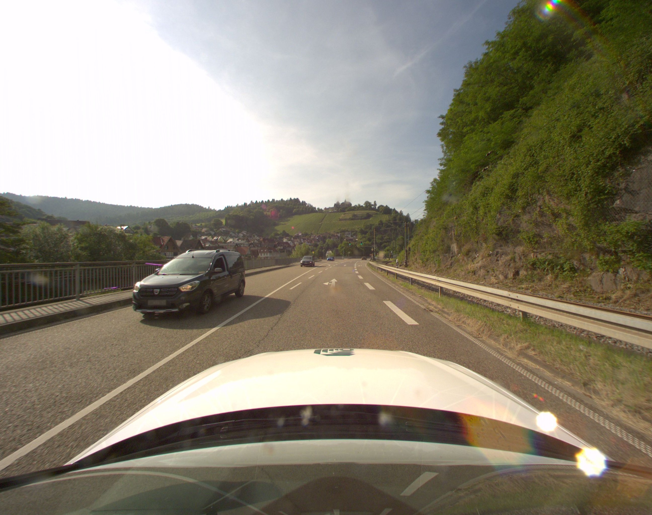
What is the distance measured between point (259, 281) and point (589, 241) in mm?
16340

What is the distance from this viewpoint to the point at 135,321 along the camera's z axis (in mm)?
5940

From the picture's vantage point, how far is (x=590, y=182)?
10042 mm

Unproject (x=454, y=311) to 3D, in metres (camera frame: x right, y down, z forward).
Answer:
(3.11, 1.37, 6.14)

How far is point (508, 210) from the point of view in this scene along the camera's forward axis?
15.6 m

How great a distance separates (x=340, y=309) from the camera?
7.26 meters

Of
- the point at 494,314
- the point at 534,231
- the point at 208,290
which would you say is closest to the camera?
the point at 494,314

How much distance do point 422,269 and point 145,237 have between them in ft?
212

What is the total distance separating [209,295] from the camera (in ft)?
23.8

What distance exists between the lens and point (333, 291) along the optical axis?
10.9 m

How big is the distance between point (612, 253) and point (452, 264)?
12.9 metres

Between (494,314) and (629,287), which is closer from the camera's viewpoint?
(494,314)

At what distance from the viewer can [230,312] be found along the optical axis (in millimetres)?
6835

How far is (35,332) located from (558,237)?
764 inches

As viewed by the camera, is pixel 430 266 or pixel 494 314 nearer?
pixel 494 314

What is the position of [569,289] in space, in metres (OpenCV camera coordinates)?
(10.61, 1.45, 10.82)

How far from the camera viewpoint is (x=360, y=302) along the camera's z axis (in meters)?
8.29

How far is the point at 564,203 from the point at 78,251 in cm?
6890

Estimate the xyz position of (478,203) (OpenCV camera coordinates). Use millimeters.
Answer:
(12228, -4290, 20111)

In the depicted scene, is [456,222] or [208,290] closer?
[208,290]

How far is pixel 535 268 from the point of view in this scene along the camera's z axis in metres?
13.4

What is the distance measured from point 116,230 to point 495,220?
68.1m

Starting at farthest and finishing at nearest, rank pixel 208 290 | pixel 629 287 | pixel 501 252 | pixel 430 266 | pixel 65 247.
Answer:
pixel 65 247 > pixel 430 266 > pixel 501 252 > pixel 629 287 > pixel 208 290
